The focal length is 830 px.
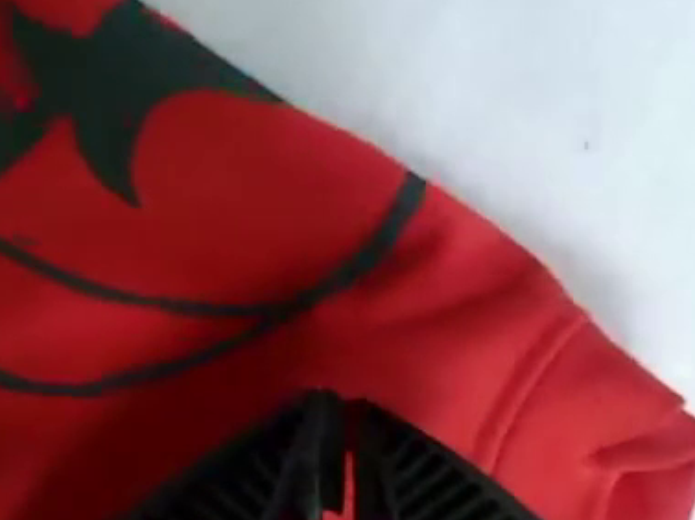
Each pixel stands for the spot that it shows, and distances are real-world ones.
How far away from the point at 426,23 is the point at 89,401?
0.271 ft

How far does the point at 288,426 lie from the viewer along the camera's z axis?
4.93 inches

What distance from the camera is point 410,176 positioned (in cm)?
13.3

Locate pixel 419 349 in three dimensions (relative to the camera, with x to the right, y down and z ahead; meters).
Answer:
(0.012, 0.015, 0.136)

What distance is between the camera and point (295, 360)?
0.452 ft

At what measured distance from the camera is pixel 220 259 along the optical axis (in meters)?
0.13

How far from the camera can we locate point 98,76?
129 mm

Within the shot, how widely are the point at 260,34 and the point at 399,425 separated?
0.210 feet

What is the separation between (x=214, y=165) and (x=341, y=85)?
2.4 centimetres

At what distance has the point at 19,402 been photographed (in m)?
0.14

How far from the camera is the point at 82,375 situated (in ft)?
0.46

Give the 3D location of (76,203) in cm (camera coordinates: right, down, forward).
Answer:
(-4.2, -0.9, 13.3)

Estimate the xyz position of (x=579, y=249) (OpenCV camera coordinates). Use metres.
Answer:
(0.040, -0.002, 0.141)

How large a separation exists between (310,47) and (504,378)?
0.203 feet

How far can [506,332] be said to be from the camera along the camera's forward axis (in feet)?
0.44

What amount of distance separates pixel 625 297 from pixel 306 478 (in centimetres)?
6.5

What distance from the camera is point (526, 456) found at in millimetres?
140

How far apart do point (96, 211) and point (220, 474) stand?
0.156 feet
